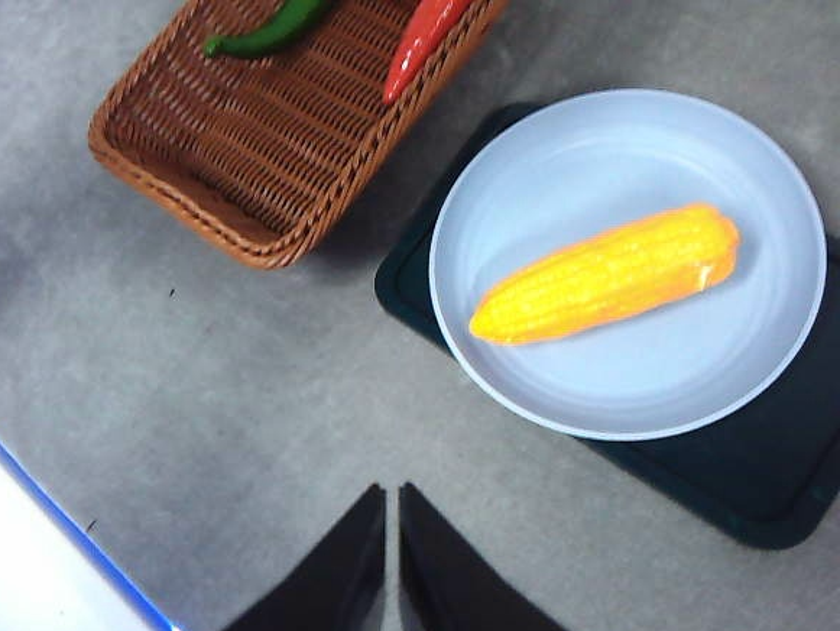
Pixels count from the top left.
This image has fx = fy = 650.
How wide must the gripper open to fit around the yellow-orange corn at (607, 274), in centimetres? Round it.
4
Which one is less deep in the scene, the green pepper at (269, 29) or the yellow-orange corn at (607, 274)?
yellow-orange corn
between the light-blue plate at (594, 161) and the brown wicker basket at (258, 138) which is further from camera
brown wicker basket
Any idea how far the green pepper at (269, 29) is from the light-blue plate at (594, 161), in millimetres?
238
